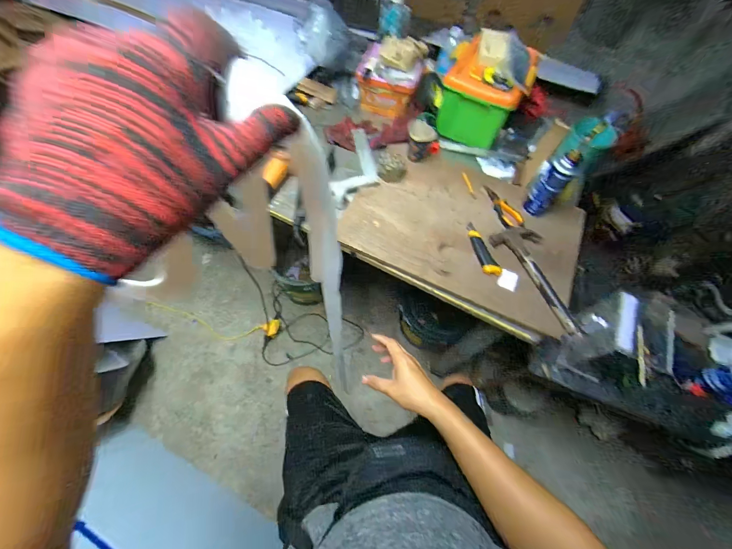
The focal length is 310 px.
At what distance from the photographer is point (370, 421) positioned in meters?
1.32

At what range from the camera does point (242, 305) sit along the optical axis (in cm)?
146.4

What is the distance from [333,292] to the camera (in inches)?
57.43

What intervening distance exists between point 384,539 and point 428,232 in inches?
26.58

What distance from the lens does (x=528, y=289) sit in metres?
0.79

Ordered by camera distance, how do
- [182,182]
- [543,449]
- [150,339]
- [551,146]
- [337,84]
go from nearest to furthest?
[182,182] < [551,146] < [337,84] < [543,449] < [150,339]

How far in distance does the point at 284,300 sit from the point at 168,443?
72.5 centimetres

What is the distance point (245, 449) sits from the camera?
4.105 ft

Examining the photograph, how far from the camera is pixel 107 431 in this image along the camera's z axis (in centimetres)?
121.7

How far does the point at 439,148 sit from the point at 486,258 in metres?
0.41

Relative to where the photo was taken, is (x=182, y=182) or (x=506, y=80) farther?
(x=506, y=80)

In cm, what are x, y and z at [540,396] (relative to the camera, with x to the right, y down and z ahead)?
(62.9, 44.0, 112.7)

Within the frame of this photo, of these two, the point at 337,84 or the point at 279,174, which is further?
the point at 337,84

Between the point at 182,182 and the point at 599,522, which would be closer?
the point at 182,182

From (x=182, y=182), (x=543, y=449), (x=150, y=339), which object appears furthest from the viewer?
(x=150, y=339)

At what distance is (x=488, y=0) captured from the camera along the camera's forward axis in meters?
1.67

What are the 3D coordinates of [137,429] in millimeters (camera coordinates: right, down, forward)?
(-920, 625, 1263)

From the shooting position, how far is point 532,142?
1.00 m

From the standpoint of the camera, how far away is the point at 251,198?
1.40m

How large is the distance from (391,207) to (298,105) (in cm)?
48.8

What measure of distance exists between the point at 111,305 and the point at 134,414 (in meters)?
0.54

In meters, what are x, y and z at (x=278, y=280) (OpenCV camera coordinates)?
(-0.415, 0.026, 1.485)

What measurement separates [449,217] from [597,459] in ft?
3.15
